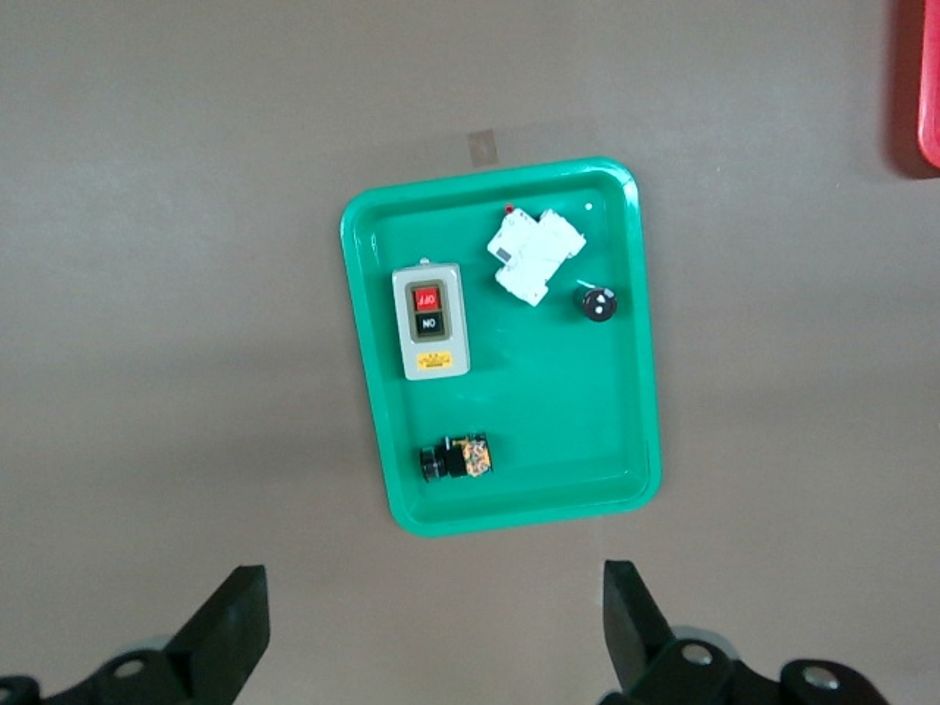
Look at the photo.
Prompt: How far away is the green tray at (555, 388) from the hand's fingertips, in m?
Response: I'd put it at 0.40 meters.

